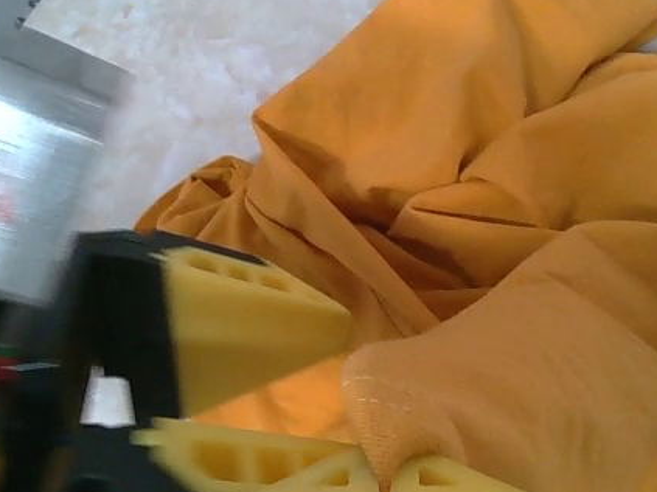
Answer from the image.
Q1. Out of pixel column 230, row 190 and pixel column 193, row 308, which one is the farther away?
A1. pixel column 230, row 190

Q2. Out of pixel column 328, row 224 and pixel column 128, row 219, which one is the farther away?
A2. pixel column 128, row 219

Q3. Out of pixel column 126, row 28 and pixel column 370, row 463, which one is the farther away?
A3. pixel column 126, row 28

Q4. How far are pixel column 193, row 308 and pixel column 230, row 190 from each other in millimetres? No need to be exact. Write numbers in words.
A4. one hundred sixty-five millimetres

